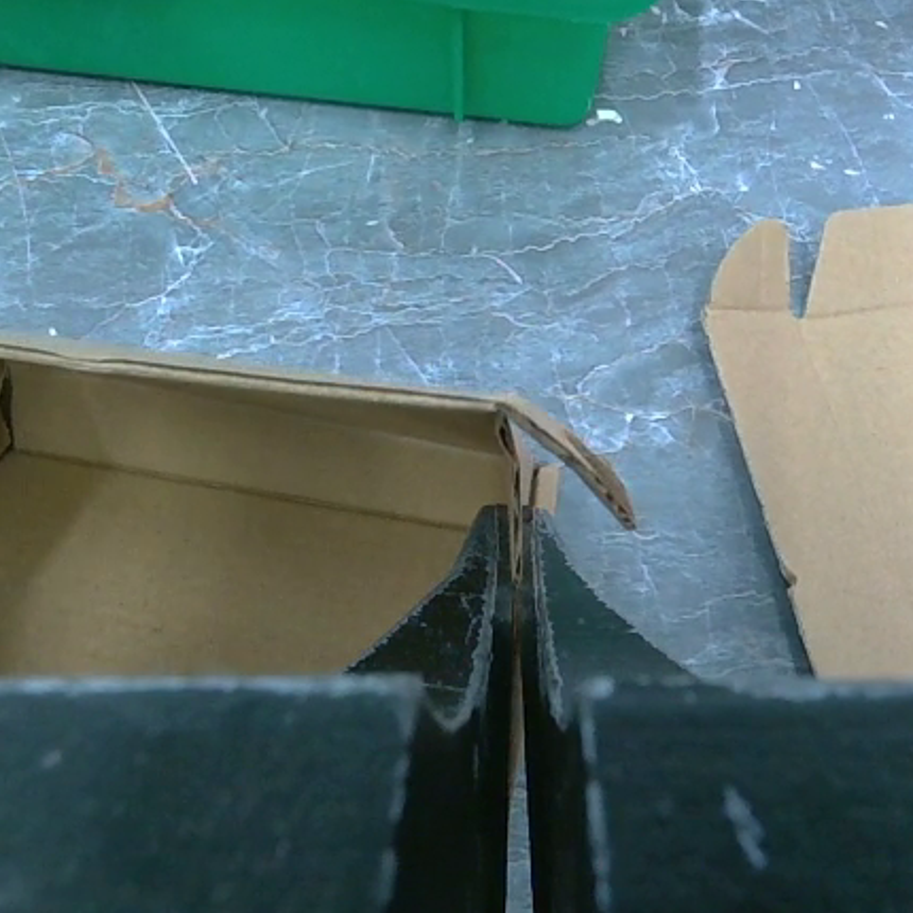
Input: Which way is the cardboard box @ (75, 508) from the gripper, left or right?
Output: Left
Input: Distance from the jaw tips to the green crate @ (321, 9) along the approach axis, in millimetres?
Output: 136 millimetres
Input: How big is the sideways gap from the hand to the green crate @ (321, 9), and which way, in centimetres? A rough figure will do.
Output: Left by 5 centimetres
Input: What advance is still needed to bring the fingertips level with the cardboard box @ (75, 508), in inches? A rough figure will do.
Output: 1 inch
